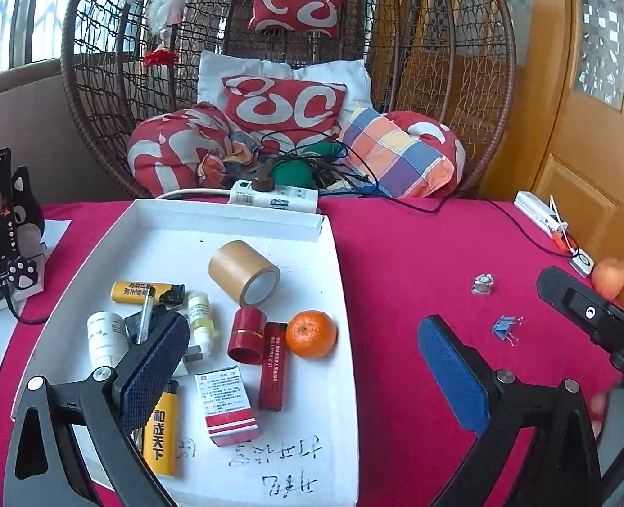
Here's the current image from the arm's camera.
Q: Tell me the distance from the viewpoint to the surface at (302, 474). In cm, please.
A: 14.9 cm
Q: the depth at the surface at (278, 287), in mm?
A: 285 mm
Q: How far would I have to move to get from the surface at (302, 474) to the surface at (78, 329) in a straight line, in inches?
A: 9.1 in
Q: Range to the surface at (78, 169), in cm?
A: 49.9 cm
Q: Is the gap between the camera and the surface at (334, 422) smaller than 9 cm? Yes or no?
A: no
